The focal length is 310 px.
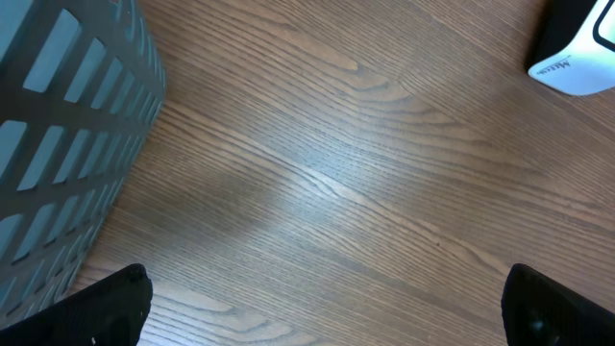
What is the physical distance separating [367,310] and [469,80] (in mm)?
287

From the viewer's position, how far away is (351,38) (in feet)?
1.079

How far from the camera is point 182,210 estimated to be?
0.304 metres

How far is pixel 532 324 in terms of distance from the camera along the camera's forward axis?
7.9 cm

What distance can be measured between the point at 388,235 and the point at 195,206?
0.207 metres

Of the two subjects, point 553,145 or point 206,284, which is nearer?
point 206,284

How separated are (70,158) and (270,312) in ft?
0.806

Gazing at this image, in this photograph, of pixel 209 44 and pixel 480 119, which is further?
pixel 480 119

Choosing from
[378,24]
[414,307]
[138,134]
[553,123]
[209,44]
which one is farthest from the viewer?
[553,123]

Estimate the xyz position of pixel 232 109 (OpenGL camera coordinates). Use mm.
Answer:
(-76, 65, -309)

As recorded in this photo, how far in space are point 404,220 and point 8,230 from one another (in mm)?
321

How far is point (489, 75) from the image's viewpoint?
36.3 cm

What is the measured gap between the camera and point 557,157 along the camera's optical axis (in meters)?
0.386

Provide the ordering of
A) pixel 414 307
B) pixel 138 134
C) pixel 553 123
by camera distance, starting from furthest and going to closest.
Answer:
1. pixel 553 123
2. pixel 414 307
3. pixel 138 134

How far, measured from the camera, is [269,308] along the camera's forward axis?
325mm

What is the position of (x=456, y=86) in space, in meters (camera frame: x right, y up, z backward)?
(0.169, 0.101, -0.355)

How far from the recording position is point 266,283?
323 millimetres

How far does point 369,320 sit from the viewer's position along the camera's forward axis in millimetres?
347

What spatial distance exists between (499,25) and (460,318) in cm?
34.9

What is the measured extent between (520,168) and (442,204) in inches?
4.45

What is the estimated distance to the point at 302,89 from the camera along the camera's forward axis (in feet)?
1.054

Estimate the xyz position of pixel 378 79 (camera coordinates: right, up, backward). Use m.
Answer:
(0.074, 0.103, -0.336)

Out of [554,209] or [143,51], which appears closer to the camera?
[143,51]
